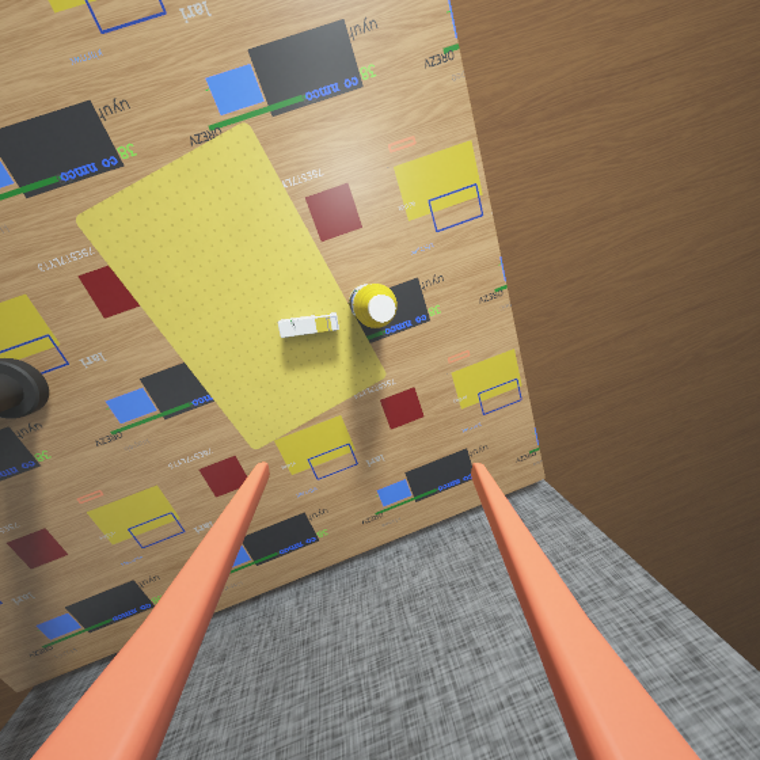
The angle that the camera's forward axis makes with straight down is 18°.
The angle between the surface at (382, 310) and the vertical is 90°.
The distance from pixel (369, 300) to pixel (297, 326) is 158 millimeters.
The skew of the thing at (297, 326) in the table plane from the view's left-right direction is 7°.
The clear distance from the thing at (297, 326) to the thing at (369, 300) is 23 millimeters.
